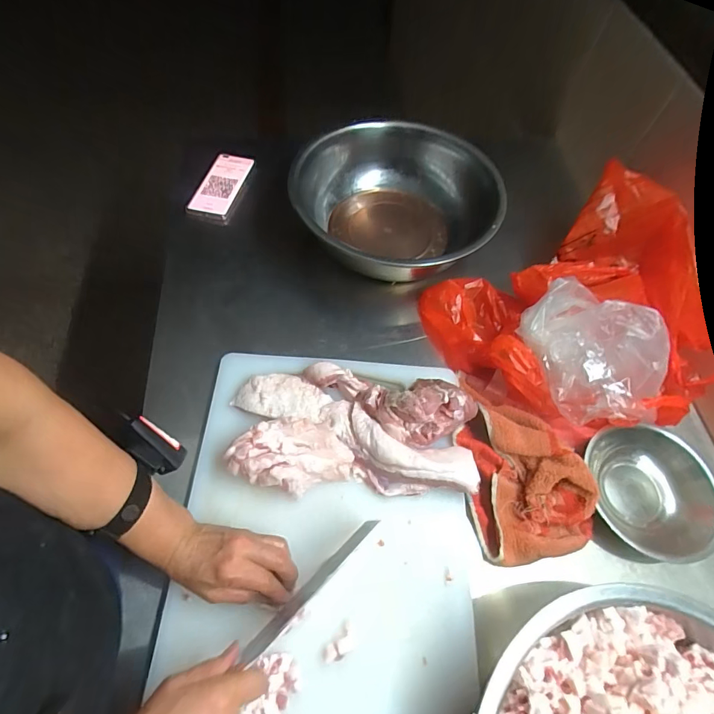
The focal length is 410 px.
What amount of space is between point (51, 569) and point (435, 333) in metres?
0.523

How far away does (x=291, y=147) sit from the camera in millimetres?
716

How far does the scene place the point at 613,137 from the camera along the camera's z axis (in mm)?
902

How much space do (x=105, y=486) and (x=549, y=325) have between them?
0.509 metres

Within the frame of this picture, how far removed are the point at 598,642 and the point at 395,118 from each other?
740mm

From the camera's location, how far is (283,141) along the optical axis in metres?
0.698

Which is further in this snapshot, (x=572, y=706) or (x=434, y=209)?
(x=434, y=209)

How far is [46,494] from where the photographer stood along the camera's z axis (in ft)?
1.077

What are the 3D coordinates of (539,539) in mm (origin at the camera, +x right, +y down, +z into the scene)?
(212, 212, 474)

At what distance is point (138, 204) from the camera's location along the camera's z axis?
57.2cm

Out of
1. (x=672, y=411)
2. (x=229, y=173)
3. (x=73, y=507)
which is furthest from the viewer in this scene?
(x=229, y=173)

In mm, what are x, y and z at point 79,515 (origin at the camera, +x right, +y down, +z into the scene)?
(-238, 136, 350)

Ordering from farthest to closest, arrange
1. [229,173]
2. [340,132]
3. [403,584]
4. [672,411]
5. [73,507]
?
[229,173] > [340,132] > [672,411] > [403,584] > [73,507]

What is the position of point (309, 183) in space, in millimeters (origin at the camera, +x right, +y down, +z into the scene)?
(-84, -310, 728)

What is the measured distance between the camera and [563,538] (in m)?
0.472

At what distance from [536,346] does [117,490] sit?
485 millimetres

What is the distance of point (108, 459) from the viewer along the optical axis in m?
0.365

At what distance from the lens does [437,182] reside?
724 mm

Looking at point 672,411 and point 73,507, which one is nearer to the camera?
point 73,507

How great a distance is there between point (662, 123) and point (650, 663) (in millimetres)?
734

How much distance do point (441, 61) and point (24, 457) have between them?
64.3cm

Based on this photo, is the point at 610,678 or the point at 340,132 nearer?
the point at 610,678

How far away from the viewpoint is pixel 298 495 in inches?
19.25
